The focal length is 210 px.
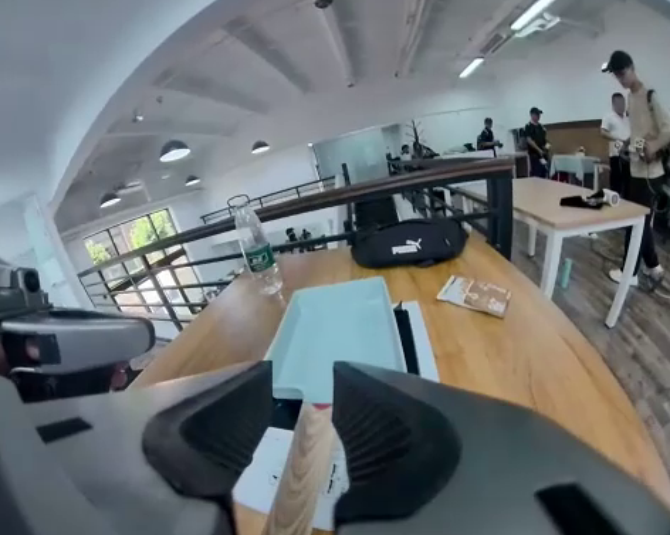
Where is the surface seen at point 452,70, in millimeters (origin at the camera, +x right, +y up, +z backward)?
(3068, 4752, -3821)

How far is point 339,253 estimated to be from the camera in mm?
881

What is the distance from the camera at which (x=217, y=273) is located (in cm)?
432.1

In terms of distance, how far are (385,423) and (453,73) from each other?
22.473 feet

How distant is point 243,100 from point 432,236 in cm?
527.7

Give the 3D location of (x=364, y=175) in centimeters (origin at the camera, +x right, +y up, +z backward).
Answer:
(85.2, 255.9, -569.8)

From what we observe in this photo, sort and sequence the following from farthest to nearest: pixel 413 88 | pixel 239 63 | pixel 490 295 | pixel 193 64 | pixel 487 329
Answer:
pixel 413 88, pixel 239 63, pixel 193 64, pixel 490 295, pixel 487 329

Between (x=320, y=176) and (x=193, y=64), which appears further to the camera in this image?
(x=320, y=176)

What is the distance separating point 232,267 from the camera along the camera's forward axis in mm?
4449

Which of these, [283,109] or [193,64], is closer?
[193,64]

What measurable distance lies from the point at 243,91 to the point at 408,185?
474.0 cm

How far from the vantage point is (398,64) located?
383.2 centimetres

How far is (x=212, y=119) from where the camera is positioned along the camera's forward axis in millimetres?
3884

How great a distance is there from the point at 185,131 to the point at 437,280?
539.8 cm

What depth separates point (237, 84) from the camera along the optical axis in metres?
3.113

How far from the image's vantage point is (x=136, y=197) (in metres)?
3.703

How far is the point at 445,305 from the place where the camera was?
1.524 feet

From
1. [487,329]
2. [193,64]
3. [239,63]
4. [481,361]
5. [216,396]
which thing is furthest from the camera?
[239,63]

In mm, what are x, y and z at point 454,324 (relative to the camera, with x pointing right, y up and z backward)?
(243, -116, -411)

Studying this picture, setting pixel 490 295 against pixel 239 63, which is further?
pixel 239 63

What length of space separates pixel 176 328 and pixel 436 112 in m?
6.932

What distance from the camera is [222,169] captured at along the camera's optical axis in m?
5.414

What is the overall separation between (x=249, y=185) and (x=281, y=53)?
364.3 centimetres
